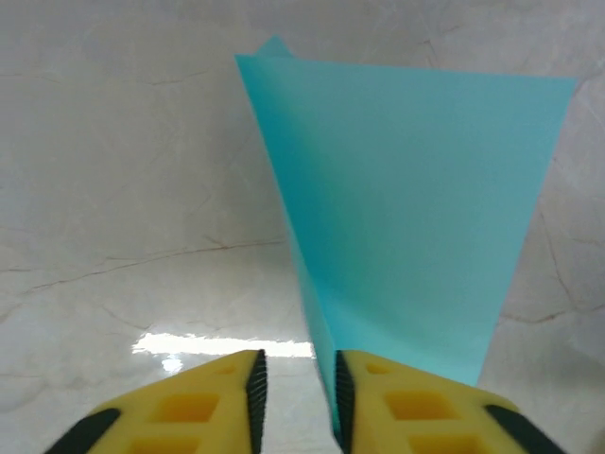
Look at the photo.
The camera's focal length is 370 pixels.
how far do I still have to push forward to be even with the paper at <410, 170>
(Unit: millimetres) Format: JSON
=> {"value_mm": 50}
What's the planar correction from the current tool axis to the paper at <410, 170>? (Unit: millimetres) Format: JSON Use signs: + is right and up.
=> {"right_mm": 37, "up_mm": 36}
